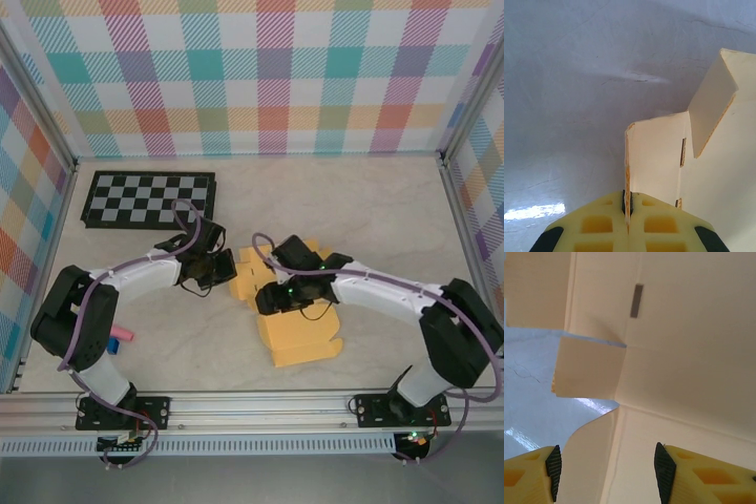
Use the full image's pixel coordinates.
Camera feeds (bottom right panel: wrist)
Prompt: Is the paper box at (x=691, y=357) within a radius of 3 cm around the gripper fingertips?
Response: No

